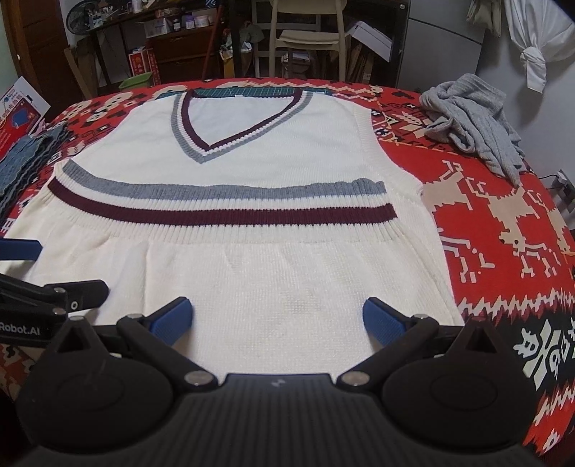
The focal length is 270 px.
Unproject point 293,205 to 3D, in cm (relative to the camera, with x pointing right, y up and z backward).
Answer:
(1.3, 2.3, -20.3)

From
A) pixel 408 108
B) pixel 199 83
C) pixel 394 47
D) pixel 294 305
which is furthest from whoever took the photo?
pixel 394 47

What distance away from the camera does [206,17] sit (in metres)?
1.23

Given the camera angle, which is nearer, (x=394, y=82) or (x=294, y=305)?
(x=294, y=305)

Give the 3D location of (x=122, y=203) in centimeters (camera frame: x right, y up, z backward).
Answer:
(-14.1, 2.9, -21.4)

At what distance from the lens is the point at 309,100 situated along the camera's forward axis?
1.101ft

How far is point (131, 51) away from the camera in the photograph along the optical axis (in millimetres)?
1478

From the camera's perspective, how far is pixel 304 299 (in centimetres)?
15.8

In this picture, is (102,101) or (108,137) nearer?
(108,137)

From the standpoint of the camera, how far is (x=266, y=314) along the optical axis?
0.15 meters

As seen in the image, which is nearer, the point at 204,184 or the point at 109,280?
the point at 109,280

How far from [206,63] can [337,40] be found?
839mm

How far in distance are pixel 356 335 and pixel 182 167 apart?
21.1cm

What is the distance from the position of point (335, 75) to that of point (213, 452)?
5.294ft

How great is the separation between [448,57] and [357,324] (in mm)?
1670

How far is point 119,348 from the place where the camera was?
7.1cm

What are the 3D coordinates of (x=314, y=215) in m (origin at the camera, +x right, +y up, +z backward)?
(0.027, 0.015, -0.194)

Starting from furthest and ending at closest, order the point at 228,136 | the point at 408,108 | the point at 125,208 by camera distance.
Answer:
the point at 408,108, the point at 228,136, the point at 125,208

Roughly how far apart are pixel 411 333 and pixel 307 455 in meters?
0.06

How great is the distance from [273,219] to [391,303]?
101 mm

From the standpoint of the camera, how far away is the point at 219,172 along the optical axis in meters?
0.24

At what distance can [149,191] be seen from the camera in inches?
8.74

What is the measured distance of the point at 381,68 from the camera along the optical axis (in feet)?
4.29
